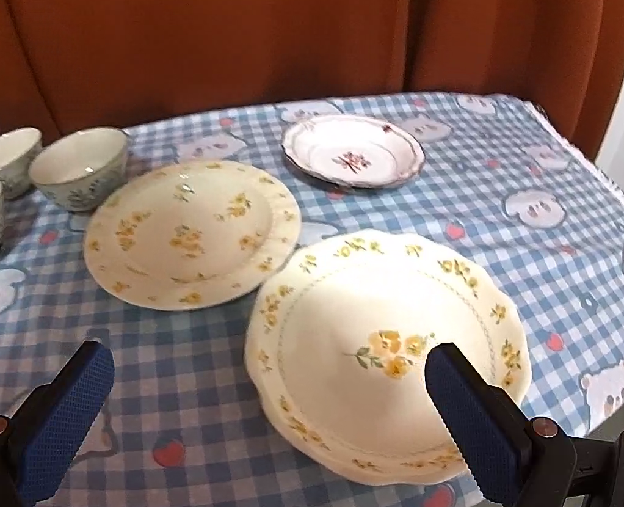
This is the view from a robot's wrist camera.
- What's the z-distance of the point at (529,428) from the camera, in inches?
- It's roughly 2.7 in from the lens.
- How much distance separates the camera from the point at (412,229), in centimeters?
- Looks like 38.5 cm.
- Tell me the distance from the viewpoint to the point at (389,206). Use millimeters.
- 414 mm or so.
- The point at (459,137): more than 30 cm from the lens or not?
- yes
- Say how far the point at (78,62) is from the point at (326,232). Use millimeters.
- ~437 mm
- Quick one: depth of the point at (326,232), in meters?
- Estimated at 0.374 m.
